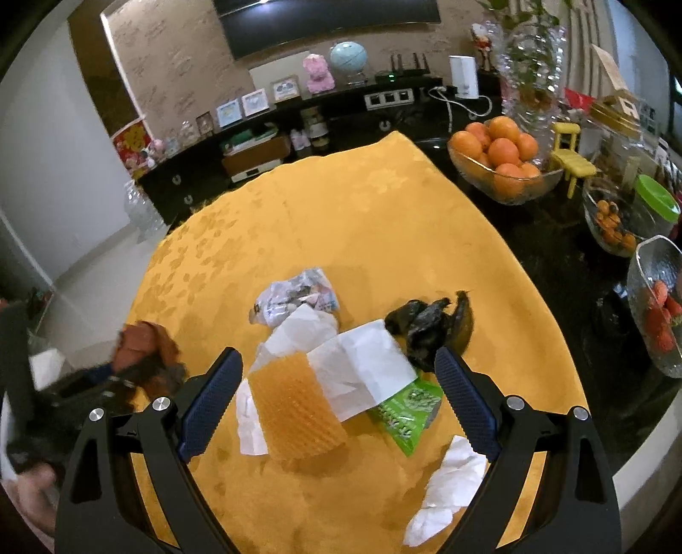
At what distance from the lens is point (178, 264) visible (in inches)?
15.72

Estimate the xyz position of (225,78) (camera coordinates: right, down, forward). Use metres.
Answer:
(-0.685, -1.219, 1.125)

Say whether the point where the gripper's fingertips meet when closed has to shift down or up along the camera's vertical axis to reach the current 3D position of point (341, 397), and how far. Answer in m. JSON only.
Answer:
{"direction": "down", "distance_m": 0.048}

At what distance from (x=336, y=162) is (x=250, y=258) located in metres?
0.28

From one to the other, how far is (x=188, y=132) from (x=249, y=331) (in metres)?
1.34

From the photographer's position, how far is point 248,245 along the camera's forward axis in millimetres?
377

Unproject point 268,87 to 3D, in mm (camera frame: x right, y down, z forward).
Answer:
(-346, -942, 995)

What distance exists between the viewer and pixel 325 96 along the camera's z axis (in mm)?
982

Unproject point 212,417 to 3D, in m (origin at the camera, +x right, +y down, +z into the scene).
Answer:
(-0.045, 0.048, 0.076)

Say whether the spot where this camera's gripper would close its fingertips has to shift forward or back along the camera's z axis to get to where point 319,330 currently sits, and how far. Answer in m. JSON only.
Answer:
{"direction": "forward", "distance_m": 0.063}

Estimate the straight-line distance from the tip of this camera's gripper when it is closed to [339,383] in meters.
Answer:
0.06

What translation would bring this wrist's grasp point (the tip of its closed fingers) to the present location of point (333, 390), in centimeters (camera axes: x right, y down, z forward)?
(-0.5, 4.3, 5.0)

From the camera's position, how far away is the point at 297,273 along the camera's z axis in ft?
1.02

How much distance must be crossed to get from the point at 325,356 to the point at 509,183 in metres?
0.30

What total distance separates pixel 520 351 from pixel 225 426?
271 mm

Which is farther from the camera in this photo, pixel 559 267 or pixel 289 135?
pixel 289 135

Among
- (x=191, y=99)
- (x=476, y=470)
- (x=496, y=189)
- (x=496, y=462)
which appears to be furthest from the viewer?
(x=191, y=99)

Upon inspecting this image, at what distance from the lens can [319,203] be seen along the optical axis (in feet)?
1.33

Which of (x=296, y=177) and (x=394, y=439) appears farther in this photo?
(x=296, y=177)

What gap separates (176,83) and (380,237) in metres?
1.75

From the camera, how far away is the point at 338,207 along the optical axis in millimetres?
382

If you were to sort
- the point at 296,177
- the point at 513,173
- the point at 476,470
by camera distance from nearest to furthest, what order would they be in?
the point at 476,470 < the point at 513,173 < the point at 296,177

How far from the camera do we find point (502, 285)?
0.718 ft

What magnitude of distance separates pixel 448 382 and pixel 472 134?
344mm

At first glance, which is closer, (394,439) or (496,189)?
(394,439)

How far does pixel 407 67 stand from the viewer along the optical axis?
107.1 centimetres

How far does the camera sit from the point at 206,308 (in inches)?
12.16
